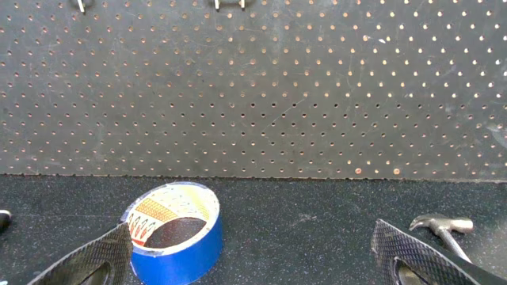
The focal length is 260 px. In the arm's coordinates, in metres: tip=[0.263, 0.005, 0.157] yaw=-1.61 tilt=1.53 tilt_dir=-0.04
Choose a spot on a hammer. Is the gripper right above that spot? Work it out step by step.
Hammer: pixel (442, 226)
Where the gripper would land: below the image
Offset right in the image ≈ 0.196 m
Offset up in the image ≈ 0.123 m
Image right, in the arm's axes = (cos(yaw), sin(yaw)) = (cos(-1.61), sin(-1.61)) = (-0.039, -0.999)
Image up, in the arm's axes = (-sin(yaw), cos(yaw)) = (0.999, -0.039)
Move = offset right × image right + offset up × image up = 0.196 × (-0.039, -0.999) + 0.123 × (0.999, -0.039) = (0.115, -0.201) m
New position = tip + move = (0.263, 0.005) + (0.115, -0.201) = (0.378, -0.196) m
Length of the move = √(0.115² + (-0.201)²) = 0.232 m
Lined up (within 0.02 m)? 0.232 ≥ 0.02, so no
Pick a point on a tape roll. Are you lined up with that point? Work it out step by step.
Tape roll: pixel (175, 229)
Where the gripper would land: below the image
Offset right in the image ≈ -0.089 m
Offset up in the image ≈ 0.127 m
Image right, in the arm's axes = (cos(yaw), sin(yaw)) = (cos(-1.61), sin(-1.61)) = (-0.039, -0.999)
Image up, in the arm's axes = (-sin(yaw), cos(yaw)) = (0.999, -0.039)
Move = offset right × image right + offset up × image up = -0.089 × (-0.039, -0.999) + 0.127 × (0.999, -0.039) = (0.130, 0.084) m
New position = tip + move = (0.263, 0.005) + (0.130, 0.084) = (0.393, 0.089) m
Length of the move = √(0.130² + 0.084²) = 0.155 m
Lined up (within 0.02 m)? 0.155 ≥ 0.02, so no
